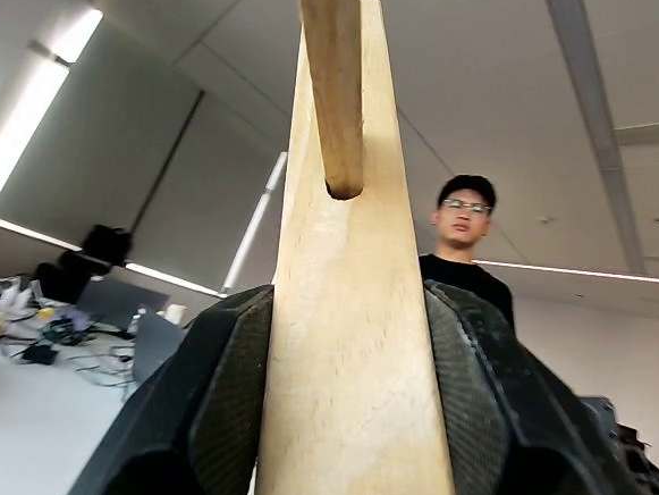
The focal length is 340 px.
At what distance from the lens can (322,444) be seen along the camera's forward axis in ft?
0.224

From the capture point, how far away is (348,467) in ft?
0.214

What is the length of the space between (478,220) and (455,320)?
106.9 centimetres

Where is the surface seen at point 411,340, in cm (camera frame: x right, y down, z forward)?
(1.9, 2.2, 7.9)

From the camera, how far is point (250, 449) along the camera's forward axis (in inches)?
2.64

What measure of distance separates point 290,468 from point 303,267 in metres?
0.045

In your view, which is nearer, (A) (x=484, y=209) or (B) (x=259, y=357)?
(B) (x=259, y=357)

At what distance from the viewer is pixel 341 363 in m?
0.077

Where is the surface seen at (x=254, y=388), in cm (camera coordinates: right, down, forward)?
(-1.6, 3.0, 7.0)

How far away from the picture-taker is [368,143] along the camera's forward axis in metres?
0.115

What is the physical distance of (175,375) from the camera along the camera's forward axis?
58 millimetres

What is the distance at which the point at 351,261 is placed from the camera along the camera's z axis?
0.090m

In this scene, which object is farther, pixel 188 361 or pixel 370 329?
pixel 370 329

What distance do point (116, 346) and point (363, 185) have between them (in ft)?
4.888

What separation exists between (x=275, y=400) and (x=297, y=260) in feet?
0.115

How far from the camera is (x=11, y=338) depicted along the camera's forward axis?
1.023 metres

